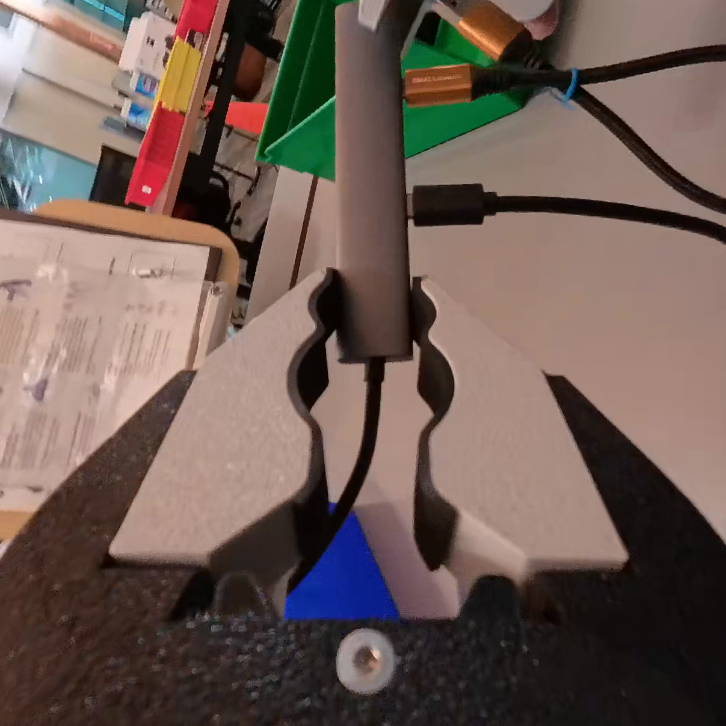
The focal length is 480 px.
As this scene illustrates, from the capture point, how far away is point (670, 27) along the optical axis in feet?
0.780

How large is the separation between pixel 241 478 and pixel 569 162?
0.924 ft

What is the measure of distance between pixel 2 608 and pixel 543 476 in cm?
7.4

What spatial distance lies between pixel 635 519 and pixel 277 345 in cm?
7.1

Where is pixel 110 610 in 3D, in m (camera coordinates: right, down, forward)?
(-0.030, 0.029, 0.061)

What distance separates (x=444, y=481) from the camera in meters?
0.075

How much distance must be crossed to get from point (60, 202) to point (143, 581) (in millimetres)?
581

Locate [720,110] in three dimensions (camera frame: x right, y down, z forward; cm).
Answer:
(16.3, -11.6, 21.0)

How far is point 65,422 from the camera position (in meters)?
0.485

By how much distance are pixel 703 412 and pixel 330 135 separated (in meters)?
0.343

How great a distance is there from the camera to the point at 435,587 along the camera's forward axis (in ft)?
0.989

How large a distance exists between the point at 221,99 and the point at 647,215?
2123mm

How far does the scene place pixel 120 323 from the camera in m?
0.503

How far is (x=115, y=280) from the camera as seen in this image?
51.0cm

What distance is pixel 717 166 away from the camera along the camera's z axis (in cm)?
20.7

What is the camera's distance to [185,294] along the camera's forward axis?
509 mm

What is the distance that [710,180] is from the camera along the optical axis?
0.209 meters

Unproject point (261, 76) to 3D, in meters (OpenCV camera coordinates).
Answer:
(-0.958, -2.734, 4.414)
